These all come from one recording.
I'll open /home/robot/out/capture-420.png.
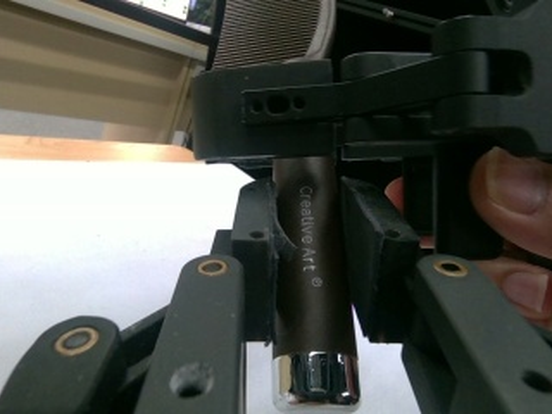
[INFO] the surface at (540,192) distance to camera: 9 centimetres.
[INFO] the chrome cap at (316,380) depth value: 8 centimetres.
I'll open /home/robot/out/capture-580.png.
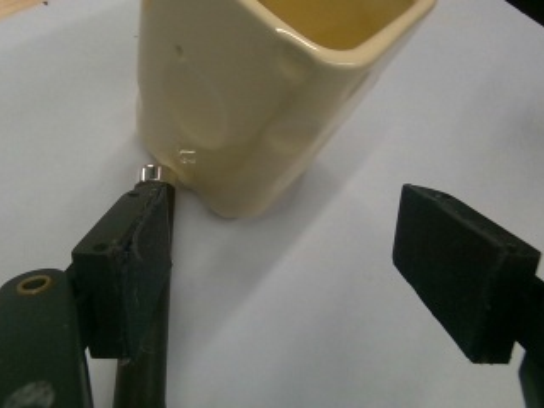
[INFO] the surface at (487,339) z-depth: 8 centimetres.
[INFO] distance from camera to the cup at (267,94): 11 centimetres.
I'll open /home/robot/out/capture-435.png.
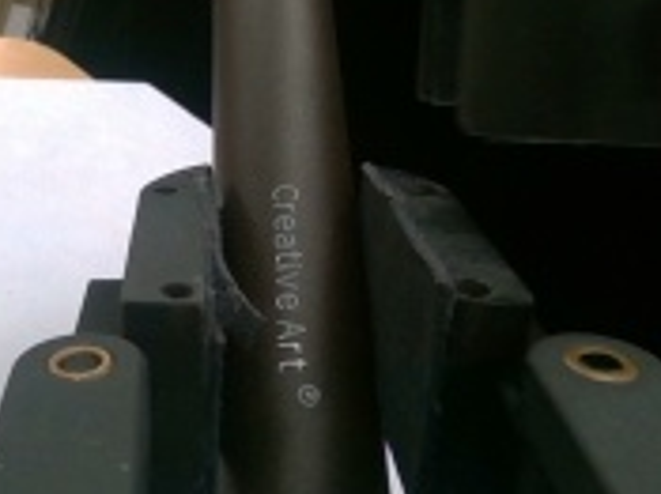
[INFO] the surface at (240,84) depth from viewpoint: 10 centimetres.
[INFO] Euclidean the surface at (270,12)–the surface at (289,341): 4 centimetres.
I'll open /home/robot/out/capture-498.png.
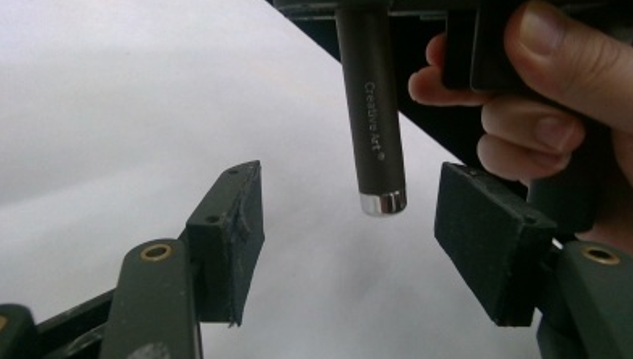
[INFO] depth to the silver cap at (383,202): 13 centimetres.
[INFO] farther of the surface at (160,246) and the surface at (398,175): The surface at (398,175).
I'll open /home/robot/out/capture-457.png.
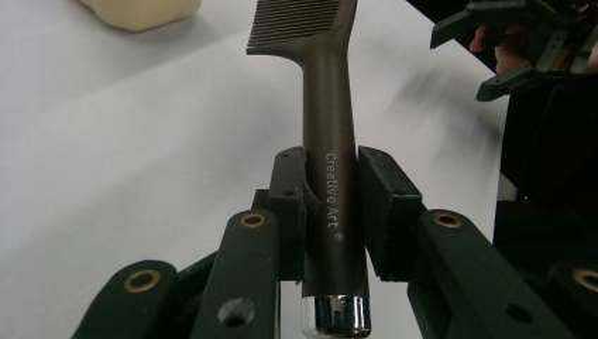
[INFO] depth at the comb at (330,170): 9 centimetres.
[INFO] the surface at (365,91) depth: 31 centimetres.
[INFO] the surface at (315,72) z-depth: 11 centimetres.
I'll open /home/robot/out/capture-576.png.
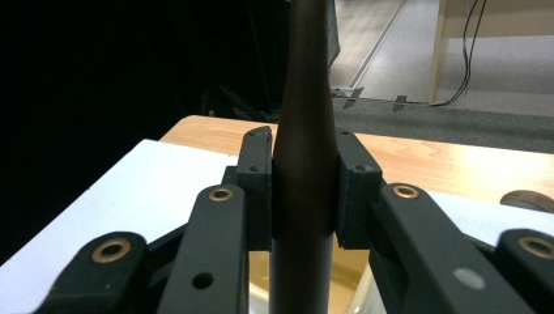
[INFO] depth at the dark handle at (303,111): 8 centimetres.
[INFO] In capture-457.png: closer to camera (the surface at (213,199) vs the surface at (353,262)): The surface at (353,262).
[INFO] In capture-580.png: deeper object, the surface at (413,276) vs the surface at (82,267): The surface at (413,276).
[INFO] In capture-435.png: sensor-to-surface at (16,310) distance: 25 centimetres.
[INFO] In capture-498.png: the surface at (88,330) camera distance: 6 centimetres.
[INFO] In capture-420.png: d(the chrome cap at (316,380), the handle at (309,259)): 3 centimetres.
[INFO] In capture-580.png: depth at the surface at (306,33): 18 centimetres.
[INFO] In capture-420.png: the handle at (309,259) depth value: 9 centimetres.
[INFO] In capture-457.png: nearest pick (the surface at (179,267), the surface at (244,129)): The surface at (179,267).
